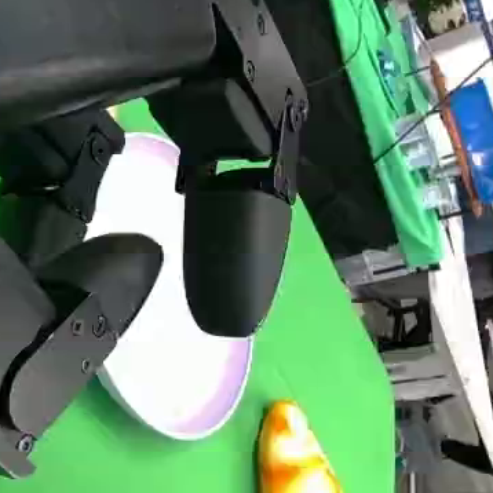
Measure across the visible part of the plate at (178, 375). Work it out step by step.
Real span ~ 19.0 cm
Opposite edges: (160, 138), (181, 438)
Apparent span = sqrt((181 - 160)**2 + (438 - 138)**2) = 301 px
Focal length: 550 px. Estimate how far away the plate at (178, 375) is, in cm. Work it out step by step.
Distance = focal length * real span / apparent span = 550 * 19.0 / 301 = 34.7 cm
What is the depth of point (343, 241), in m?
1.11
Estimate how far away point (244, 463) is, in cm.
38.8
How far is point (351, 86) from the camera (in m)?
0.89
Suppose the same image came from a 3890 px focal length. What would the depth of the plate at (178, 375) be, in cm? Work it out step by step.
Distance = focal length * real span / apparent span = 3890 * 19.0 / 301 = 245.5 cm
